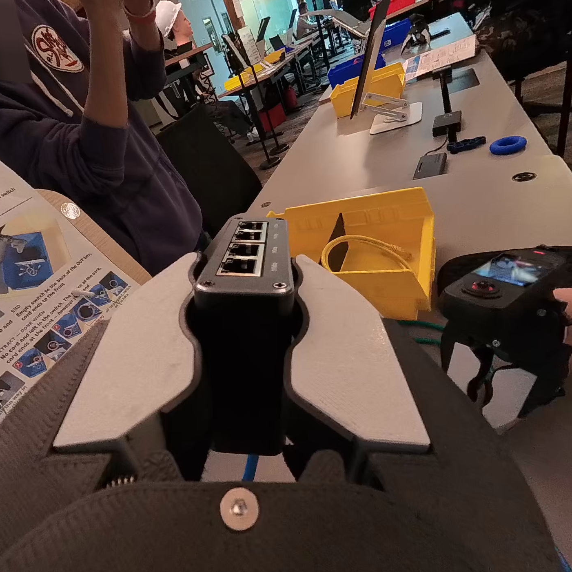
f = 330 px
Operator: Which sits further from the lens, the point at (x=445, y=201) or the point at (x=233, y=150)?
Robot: the point at (x=233, y=150)
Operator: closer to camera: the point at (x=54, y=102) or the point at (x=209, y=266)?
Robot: the point at (x=209, y=266)
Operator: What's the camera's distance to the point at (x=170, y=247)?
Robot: 66.3 centimetres
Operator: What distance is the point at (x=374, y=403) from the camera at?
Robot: 7.3 centimetres
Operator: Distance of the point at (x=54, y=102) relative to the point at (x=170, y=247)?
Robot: 34.4 centimetres
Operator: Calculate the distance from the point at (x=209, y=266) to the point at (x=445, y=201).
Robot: 69.5 centimetres
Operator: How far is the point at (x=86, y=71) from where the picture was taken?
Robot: 64.4 centimetres
